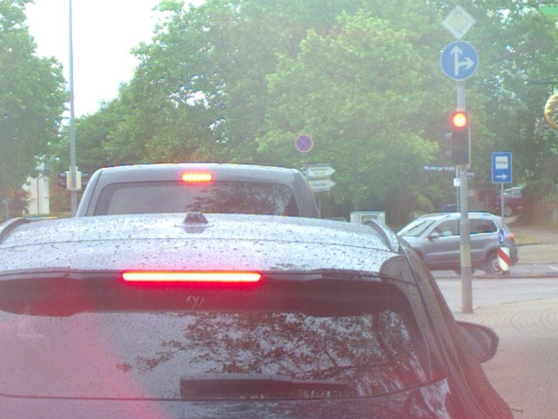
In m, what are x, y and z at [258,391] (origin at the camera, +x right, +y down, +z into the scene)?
(-0.05, 0.42, 5.33)

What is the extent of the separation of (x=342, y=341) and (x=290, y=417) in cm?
21

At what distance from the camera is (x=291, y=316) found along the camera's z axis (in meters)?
5.32

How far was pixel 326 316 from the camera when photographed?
5.33m

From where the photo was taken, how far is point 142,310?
5.33m

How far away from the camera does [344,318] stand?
5.29 m

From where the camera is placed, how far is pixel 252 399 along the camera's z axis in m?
5.24

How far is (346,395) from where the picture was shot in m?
5.29

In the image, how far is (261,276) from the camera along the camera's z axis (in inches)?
209

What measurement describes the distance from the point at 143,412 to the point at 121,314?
24cm

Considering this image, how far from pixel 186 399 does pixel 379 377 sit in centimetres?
45

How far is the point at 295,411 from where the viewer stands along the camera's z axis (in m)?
5.33

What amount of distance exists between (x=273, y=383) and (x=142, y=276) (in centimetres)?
39

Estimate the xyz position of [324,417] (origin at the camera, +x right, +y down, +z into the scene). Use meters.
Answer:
(0.10, 0.47, 5.27)

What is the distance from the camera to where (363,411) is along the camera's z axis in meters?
5.36

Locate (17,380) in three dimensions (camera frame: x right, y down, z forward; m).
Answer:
(-0.60, 0.39, 5.28)

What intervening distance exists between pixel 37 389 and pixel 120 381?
0.19 metres
